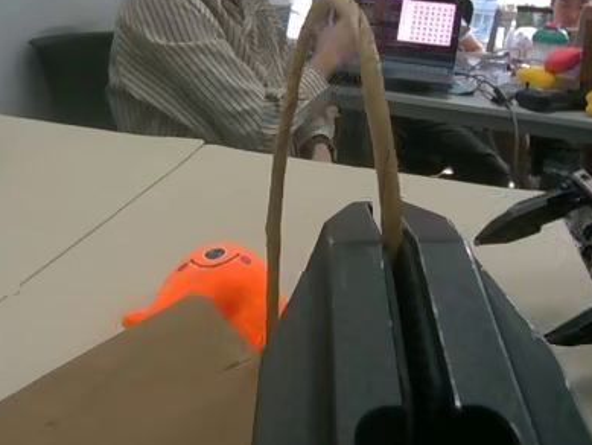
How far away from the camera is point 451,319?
6.5 centimetres

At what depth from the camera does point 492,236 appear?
0.39m

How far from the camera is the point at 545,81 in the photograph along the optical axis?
4.336 feet

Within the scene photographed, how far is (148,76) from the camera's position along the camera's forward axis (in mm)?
1013

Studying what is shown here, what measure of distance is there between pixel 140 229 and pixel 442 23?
1154mm

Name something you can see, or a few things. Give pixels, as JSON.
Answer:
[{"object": "twine handle", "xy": [337, 98]}]

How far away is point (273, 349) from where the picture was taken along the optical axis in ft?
0.22

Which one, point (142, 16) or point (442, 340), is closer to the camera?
point (442, 340)

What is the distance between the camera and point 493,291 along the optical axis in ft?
0.23

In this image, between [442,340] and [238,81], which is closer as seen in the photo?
[442,340]

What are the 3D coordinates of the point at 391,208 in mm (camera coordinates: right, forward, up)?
(13, 81, 2)

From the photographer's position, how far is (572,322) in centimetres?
33.5

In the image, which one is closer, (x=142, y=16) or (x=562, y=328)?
(x=562, y=328)

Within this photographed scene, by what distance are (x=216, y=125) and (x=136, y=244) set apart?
548 millimetres

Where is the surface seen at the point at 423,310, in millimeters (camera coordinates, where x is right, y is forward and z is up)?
(14, 68, -10)

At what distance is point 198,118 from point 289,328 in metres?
1.00

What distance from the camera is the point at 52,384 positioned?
0.548ft

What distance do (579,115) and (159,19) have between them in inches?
32.51
